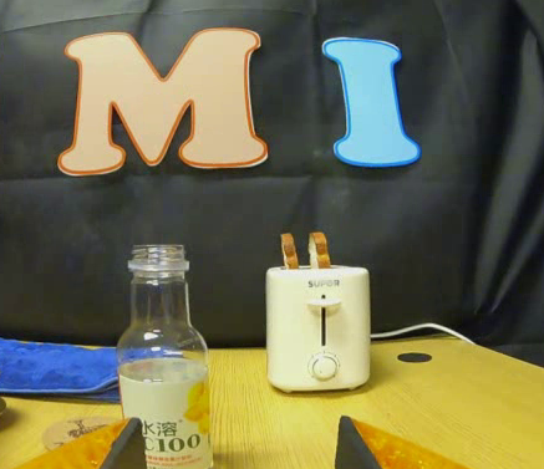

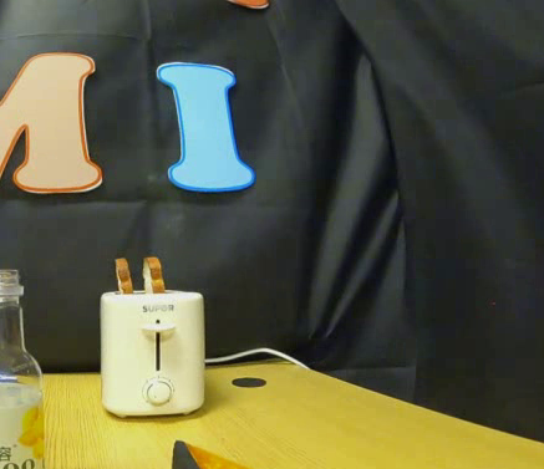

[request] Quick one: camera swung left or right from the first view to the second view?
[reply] Right.
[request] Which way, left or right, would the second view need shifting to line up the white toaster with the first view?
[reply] Right.
